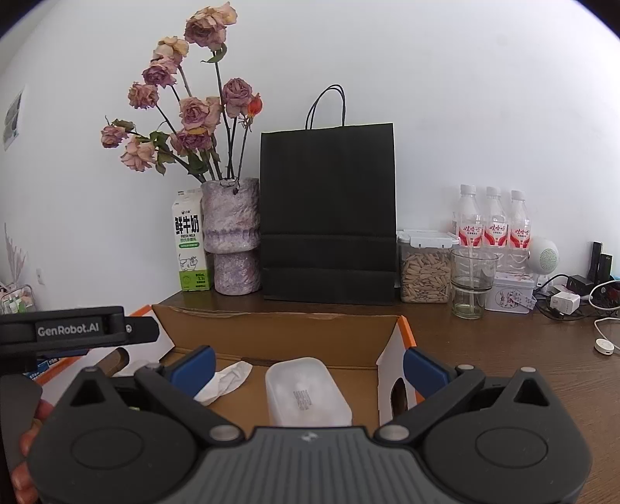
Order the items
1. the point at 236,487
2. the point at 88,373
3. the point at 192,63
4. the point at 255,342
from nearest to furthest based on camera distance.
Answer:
the point at 236,487 < the point at 88,373 < the point at 255,342 < the point at 192,63

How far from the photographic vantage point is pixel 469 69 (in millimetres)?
431

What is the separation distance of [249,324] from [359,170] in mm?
314

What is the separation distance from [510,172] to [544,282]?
0.821 feet

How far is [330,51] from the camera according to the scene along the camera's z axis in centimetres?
49.0

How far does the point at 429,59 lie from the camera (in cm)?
44.8

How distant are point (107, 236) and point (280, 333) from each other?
2.664 ft

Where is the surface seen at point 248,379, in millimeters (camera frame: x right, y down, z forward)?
(-70, 114, 313)

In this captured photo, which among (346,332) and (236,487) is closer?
(236,487)

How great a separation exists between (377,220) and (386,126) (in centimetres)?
16.5

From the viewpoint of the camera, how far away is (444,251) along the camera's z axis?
469mm

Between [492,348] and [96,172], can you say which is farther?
[96,172]

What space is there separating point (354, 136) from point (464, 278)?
0.309m

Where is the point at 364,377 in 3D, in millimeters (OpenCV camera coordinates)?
(61, 109, 310)

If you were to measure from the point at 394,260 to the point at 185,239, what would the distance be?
44.0 centimetres

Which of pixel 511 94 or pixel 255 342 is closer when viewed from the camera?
pixel 255 342

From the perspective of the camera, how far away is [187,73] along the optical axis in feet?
1.866

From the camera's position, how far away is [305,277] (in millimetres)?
537

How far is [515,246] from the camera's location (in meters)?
0.480

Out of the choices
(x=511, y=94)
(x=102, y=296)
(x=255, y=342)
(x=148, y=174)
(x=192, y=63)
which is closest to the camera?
(x=255, y=342)

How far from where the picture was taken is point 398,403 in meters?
0.216

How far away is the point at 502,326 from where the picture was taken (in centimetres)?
39.2

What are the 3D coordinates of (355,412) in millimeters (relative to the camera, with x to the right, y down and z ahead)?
(44, 127, 256)
